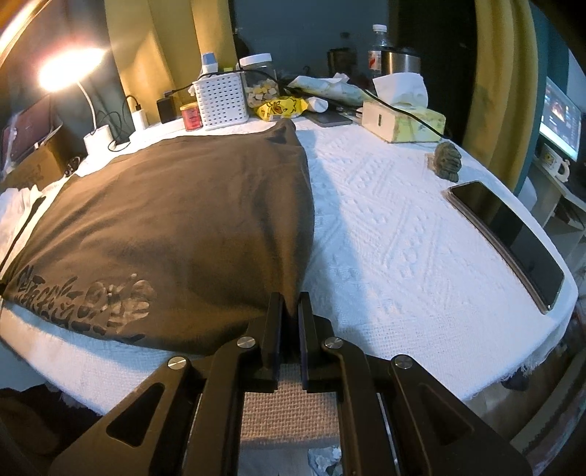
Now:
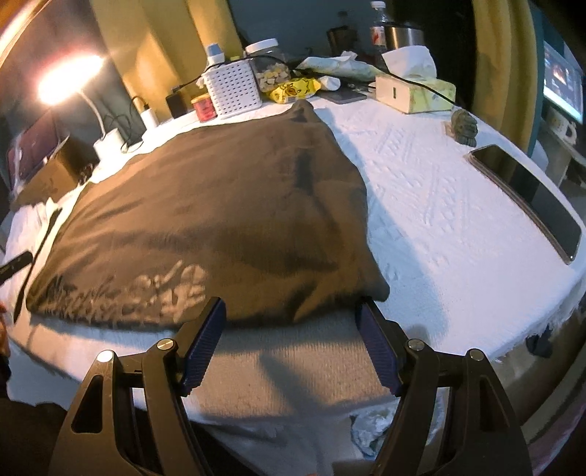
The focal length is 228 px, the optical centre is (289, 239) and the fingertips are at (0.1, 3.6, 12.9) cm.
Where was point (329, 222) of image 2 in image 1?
[273, 256]
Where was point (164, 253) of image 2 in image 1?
[122, 263]
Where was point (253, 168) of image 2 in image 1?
[219, 187]
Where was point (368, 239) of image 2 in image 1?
[311, 279]
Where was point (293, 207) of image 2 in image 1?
[243, 235]
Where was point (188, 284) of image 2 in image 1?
[136, 299]
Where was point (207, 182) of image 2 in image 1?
[174, 195]
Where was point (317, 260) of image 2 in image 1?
[254, 295]
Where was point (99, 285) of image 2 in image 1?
[63, 283]
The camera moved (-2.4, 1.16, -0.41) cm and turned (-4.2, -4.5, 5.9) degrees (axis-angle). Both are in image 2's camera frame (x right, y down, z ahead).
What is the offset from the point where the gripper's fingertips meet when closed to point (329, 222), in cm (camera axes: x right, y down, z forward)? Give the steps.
Match in image 1: (273, 256)
Lens distortion: small
Without the rotation = (273, 256) rotated by (4.2, 4.5, -5.9) degrees = (292, 240)
Disparity in x = 292 − 329 = -37 px
Pixels from centre = 292 − 289 = 3 px
Depth = (focal length × move right − pixels from centre × move ahead) ÷ disparity = (228 × (-2.4) − 3 × (-0.41)) ÷ (-37) = (-547.2 − (-1.23)) ÷ (-37) = -545.97 ÷ (-37) = 14.8 cm
Right of the camera = (x − centre x) × depth ÷ focal length = (329 − 289) × 14.8 ÷ 228 = 2.6 cm
Down from the camera = (y − centre y) × depth ÷ focal length = (222 − 239) × 14.8 ÷ 228 = -1.1 cm
From the fingertips = (right, down, depth) − fingertips = (2.6, -1.1, 14.8) − (0.1, 3.6, 12.9) = (2.5, -4.7, 1.9) cm
Between the fingers? no
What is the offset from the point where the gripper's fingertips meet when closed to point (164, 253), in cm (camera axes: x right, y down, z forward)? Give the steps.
Match in image 1: (122, 263)
Lens distortion: too large to triangulate
Depth ≈ 17.6 cm
Right of the camera ≈ -10.9 cm
Down from the camera ≈ 1.2 cm
From the fingertips = (right, down, depth) − fingertips = (-10.9, 1.2, 17.6) − (0.1, 3.6, 12.9) = (-11.0, -2.4, 4.7) cm
Between the fingers? no
